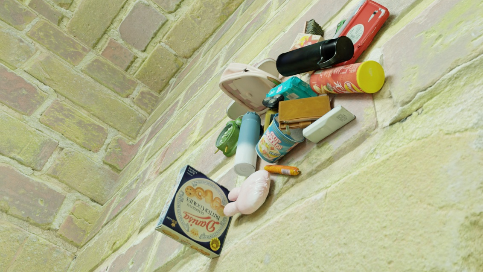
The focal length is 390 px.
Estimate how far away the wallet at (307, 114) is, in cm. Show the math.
Opposite edges: (277, 116), (331, 109)
True size across the line of sight ≈ 13.3 cm
Size in pixels = √((331 - 277)² + (116 - 109)²) = 54 px
Depth = focal length × true size / size in pixels = 390 × 13.3 / 54 = 96.1 cm
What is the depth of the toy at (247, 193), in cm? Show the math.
Opposite edges: (224, 213), (270, 177)
True size across the line of sight ≈ 15.2 cm
Size in pixels = √((270 - 224)² + (213 - 177)²) = 58 px
Depth = focal length × true size / size in pixels = 390 × 15.2 / 58 = 102.2 cm
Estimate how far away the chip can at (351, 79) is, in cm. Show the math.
Opposite edges: (309, 78), (384, 76)
True size across the line of sight ≈ 18.0 cm
Size in pixels = √((384 - 309)² + (78 - 76)²) = 75 px
Depth = focal length × true size / size in pixels = 390 × 18.0 / 75 = 93.6 cm
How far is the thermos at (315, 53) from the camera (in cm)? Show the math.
Opposite edges: (276, 68), (353, 46)
True size across the line of sight ≈ 20.5 cm
Size in pixels = √((353 - 276)² + (68 - 46)²) = 80 px
Depth = focal length × true size / size in pixels = 390 × 20.5 / 80 = 99.9 cm
